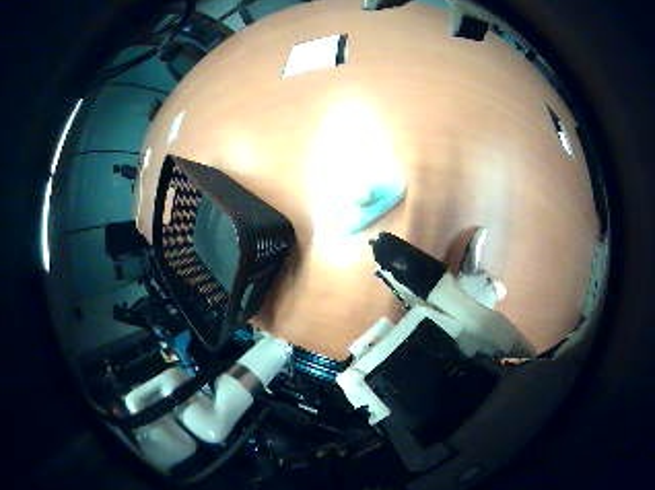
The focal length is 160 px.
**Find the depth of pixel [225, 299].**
34.9 cm

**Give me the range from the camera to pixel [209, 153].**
32.7 cm

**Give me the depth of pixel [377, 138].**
20.7 cm

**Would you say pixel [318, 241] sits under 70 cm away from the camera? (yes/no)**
yes

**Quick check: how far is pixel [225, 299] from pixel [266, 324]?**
12.9 cm

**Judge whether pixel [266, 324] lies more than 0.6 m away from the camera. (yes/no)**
no

